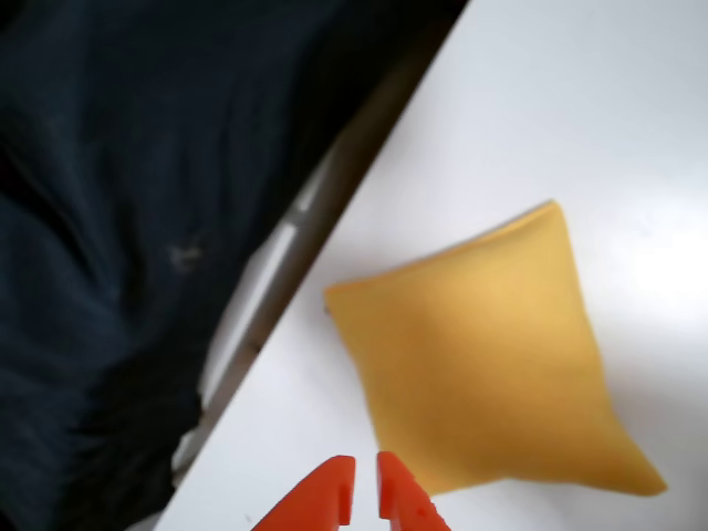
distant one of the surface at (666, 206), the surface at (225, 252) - the surface at (225, 252)
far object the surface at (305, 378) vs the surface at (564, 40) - the surface at (305, 378)
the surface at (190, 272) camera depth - 330 mm
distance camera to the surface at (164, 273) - 325 mm
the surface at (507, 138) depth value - 158 mm
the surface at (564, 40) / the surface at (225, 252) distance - 271 mm
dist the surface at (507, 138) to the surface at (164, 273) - 283 mm
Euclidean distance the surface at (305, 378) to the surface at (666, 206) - 187 mm
